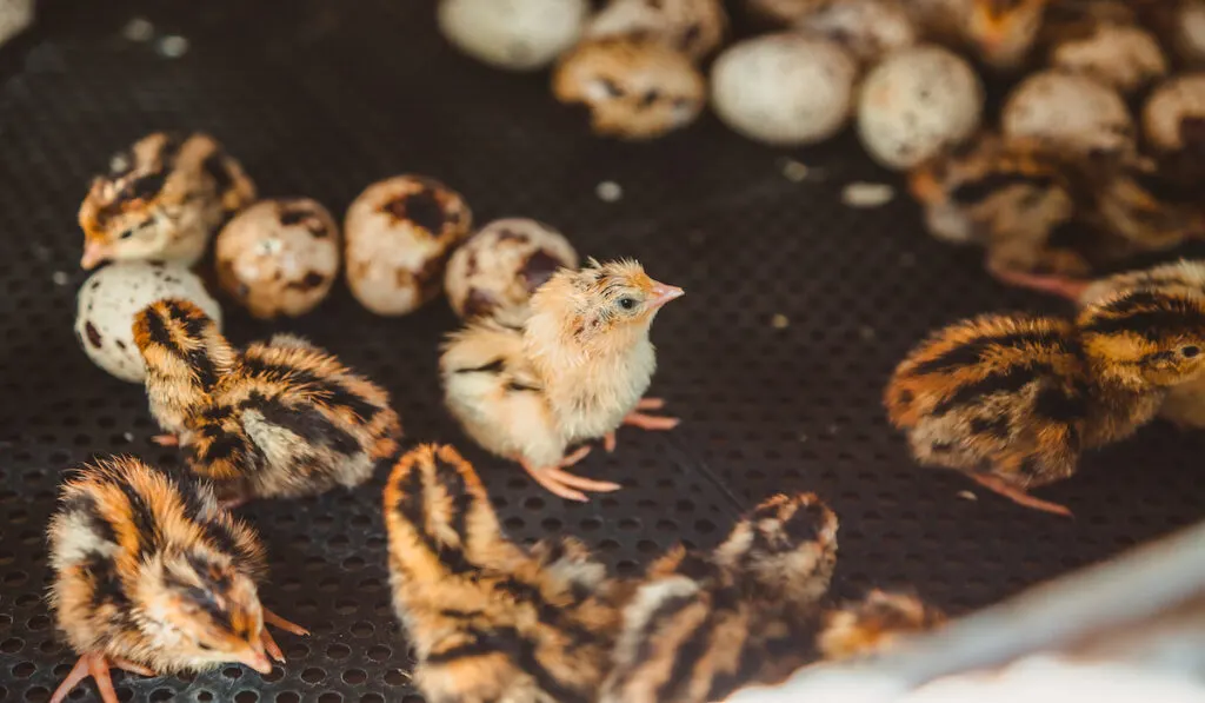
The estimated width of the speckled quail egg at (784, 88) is 2.6 cm.
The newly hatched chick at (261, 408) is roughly 3.2 cm across.
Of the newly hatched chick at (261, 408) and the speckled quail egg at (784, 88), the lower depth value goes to the newly hatched chick.
